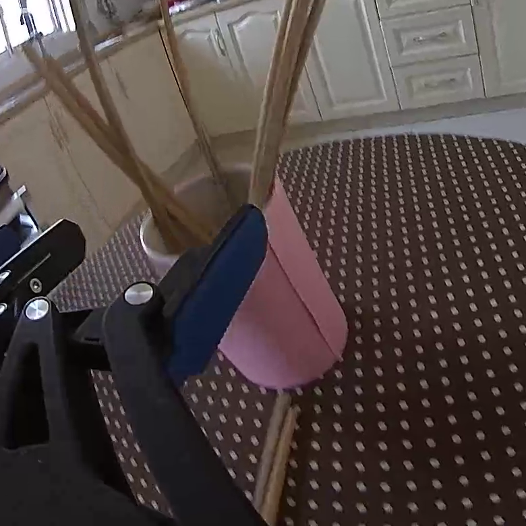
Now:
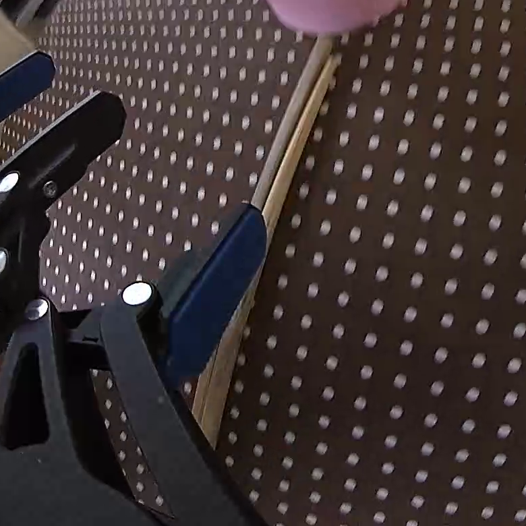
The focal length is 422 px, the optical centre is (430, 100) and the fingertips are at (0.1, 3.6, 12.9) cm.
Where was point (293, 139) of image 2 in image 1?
[274, 467]
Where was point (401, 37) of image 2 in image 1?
[342, 388]
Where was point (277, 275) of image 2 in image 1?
out of view
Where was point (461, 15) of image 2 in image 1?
[385, 364]
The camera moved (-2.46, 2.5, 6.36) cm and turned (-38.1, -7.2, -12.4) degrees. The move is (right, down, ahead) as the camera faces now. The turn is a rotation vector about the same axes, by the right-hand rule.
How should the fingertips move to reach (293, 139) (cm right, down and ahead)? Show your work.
In image 1: (274, 467)
Lens distortion: too large to triangulate
Estimated depth ≈ 17.0 cm
Right of the camera ≈ -5.7 cm
Down from the camera ≈ 1.6 cm
Offset = (right, down, depth) - fingertips = (-5.7, 1.6, 17.0) - (0.1, 3.6, 12.9) = (-5.8, -2.0, 4.1) cm
Would closing now pinch that exact spot? no
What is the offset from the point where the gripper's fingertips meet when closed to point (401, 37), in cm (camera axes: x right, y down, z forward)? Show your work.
In image 1: (342, 388)
Lens distortion: too large to triangulate
Estimated depth ≈ 19.0 cm
Right of the camera = (x - centre x) × depth / focal length = (401 - 430) × 19.0 / 422 = -1.3 cm
Down from the camera = (y - centre y) × depth / focal length = (37 - 100) × 19.0 / 422 = -2.8 cm
Offset = (right, down, depth) - fingertips = (-1.3, -2.8, 19.0) - (0.1, 3.6, 12.9) = (-1.4, -6.4, 6.1) cm
Would closing now pinch that exact spot? no
